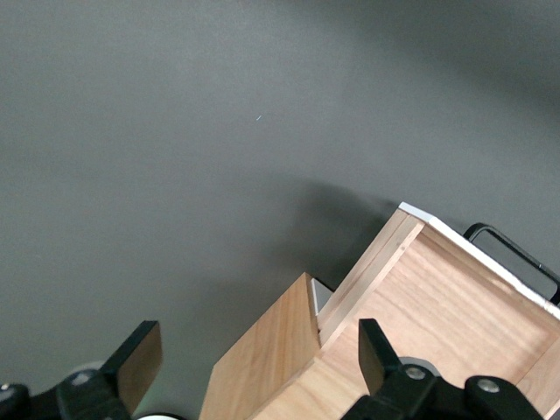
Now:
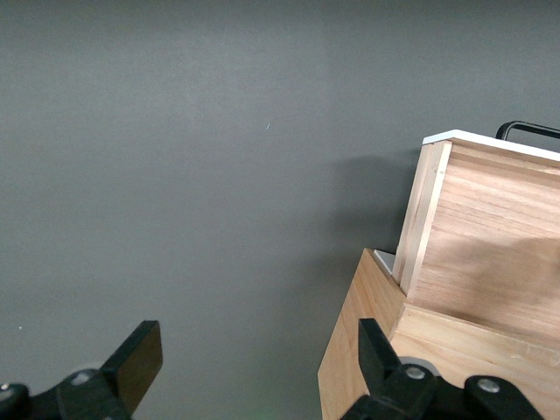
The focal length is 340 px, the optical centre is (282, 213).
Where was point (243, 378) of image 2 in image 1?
hidden
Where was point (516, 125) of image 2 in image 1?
[489, 230]
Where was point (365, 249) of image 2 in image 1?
[304, 273]
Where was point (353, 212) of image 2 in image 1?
[308, 235]
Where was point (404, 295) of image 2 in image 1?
[319, 346]
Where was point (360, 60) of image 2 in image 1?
[376, 92]
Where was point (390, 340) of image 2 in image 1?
[288, 386]
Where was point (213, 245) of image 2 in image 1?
[157, 212]
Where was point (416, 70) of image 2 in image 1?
[425, 127]
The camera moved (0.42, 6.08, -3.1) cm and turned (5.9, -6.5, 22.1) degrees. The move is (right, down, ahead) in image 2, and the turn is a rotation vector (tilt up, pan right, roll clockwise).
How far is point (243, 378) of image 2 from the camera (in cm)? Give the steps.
Match in image 1: hidden, so can't triangulate
Depth ≈ 63.5 cm
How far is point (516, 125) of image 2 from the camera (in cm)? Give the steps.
Match in image 1: (489, 230)
Lens distortion: small
Without the rotation = (489, 230) rotated by (-5.9, 6.5, -22.1) degrees = (542, 174)
Shift in y = 174 - 125 = 49 px
Pixels from centre = 174 - 213 = -39 px
Depth = (focal length * move down - pixels from centre * move ahead) / shift = (340 * 6.08 - (-39) * (-3.1)) / 49 = (2067.2 - 120.9) / 49 = 1946.3 / 49 = 39.7 cm
